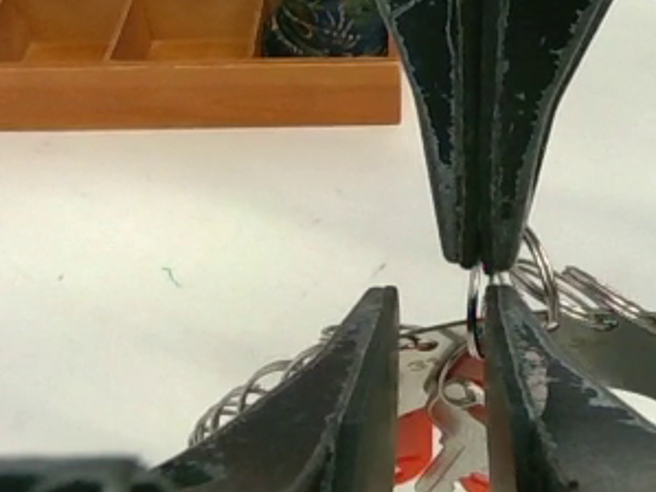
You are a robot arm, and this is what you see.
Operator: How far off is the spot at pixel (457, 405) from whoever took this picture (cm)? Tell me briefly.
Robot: Roughly 15.9 cm.
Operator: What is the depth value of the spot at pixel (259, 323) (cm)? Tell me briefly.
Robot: The camera is 44.9 cm from the spot at pixel (259, 323).
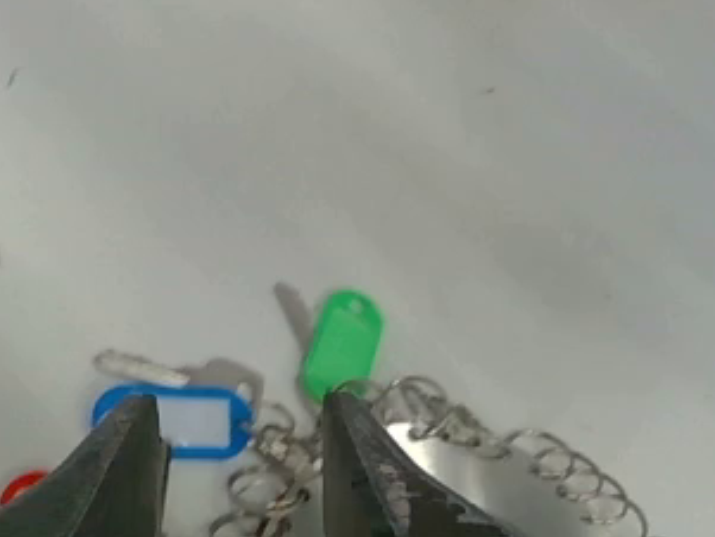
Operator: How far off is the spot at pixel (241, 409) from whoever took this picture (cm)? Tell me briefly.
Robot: Roughly 28.7 cm.
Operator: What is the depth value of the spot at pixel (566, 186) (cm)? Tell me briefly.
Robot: The camera is 41.5 cm from the spot at pixel (566, 186).
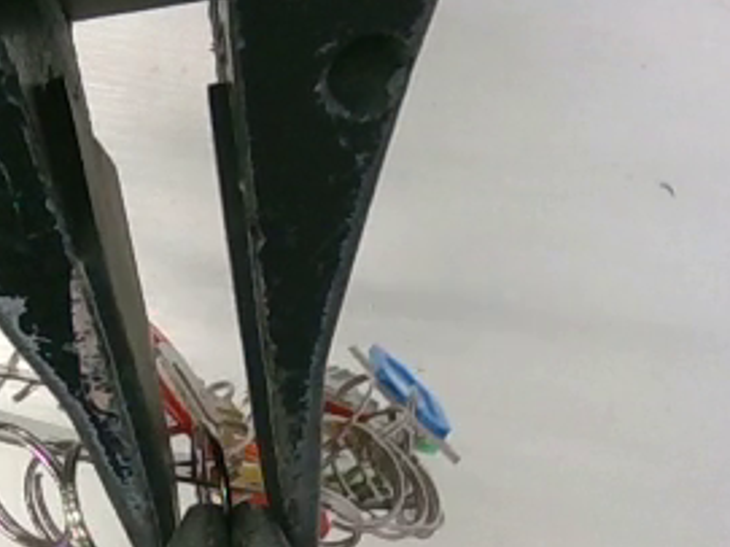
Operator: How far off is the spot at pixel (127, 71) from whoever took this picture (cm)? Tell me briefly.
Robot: Roughly 37.5 cm.
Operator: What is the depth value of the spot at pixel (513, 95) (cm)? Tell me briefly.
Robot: The camera is 38.9 cm from the spot at pixel (513, 95).
